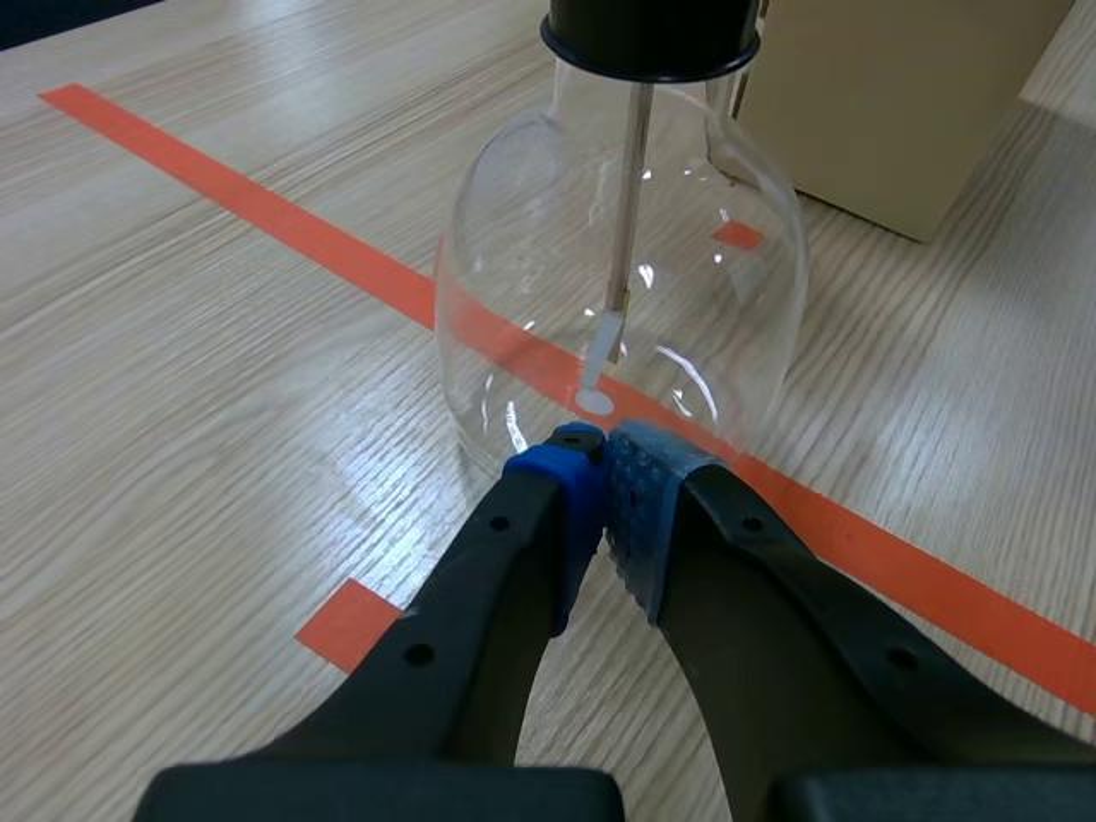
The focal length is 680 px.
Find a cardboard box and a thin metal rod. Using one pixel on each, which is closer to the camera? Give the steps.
Cardboard box: pixel (877, 98), depth ≈ 25.6 cm
Thin metal rod: pixel (641, 93), depth ≈ 11.7 cm
Depths: 11.7 < 25.6
Answer: thin metal rod
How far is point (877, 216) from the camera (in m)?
0.285
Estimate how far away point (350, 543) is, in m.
0.184
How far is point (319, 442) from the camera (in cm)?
20.4
